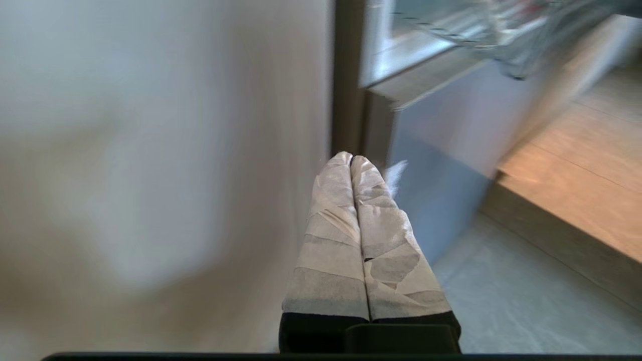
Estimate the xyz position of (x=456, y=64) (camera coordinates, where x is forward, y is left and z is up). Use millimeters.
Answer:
(489, -205, 177)

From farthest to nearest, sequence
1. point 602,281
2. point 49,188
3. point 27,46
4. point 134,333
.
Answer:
point 602,281 → point 134,333 → point 49,188 → point 27,46

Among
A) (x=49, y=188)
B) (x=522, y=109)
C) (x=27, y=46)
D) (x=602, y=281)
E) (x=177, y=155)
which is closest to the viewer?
(x=27, y=46)

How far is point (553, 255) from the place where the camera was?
1169 mm

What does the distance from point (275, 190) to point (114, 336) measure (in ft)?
0.885

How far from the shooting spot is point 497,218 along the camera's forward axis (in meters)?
1.280

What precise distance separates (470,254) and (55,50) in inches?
48.67

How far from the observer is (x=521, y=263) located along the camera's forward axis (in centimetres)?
114.6

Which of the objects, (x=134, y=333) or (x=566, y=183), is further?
(x=566, y=183)

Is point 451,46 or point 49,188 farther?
point 451,46

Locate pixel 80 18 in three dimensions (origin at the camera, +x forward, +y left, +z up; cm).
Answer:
(22.2, 16.0, 11.1)

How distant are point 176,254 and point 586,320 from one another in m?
1.220

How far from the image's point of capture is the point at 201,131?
33.2cm

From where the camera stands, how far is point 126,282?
14.73 inches

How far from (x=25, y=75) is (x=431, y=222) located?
0.758 metres

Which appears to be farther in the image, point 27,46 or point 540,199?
point 540,199

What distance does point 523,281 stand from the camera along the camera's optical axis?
1102 millimetres

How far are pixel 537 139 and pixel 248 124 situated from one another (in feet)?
5.583

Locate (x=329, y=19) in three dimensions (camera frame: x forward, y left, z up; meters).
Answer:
(0.356, -0.011, 0.177)

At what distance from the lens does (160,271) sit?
40.1cm

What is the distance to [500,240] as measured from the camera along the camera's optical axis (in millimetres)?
1211

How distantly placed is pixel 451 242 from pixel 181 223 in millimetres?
1005

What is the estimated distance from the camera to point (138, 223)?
1.123 feet
